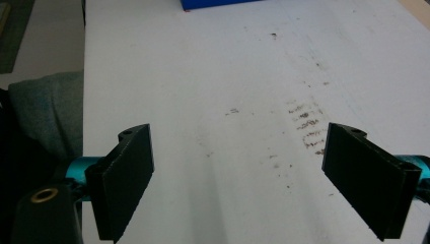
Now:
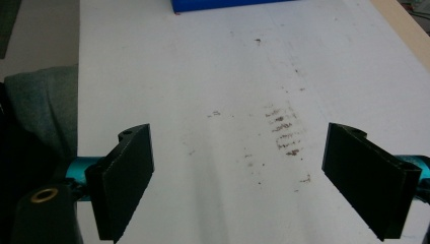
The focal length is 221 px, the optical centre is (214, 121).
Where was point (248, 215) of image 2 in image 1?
[278, 223]
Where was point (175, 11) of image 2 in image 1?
[185, 9]
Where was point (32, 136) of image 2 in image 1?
[36, 144]
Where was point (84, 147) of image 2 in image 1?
[90, 152]
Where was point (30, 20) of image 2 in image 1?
[38, 35]
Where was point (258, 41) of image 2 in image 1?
[273, 35]
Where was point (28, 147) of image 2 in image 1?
[31, 155]
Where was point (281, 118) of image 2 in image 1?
[306, 114]
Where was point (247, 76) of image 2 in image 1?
[265, 71]
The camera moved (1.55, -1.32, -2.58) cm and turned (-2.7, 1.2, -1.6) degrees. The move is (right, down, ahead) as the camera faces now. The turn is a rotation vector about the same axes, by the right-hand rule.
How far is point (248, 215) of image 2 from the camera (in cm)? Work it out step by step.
Same point in image 1: (278, 223)
Lens distortion: small
Corrected for the turn = (278, 223) rotated by (2.7, -1.2, 1.6) degrees = (269, 212)
Parallax in x = 269 - 248 = 21 px
Pixels from centre = 269 - 214 = 55 px
Depth = (focal length · move right - pixels from centre · move ahead) / parallax = (221 · 1.55 - 55 · (-2.58)) / 21 = (342.55 - (-141.9)) / 21 = 484.45 / 21 = 23.1 cm
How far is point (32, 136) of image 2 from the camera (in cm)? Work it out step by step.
Same point in image 1: (36, 144)
Lens distortion: small
Corrected for the turn = (36, 144) rotated by (2.7, -1.2, 1.6) degrees = (28, 129)
Parallax in y = 129 - 136 = -7 px, too small to triangulate
Depth by eye ≈ 33.3 cm
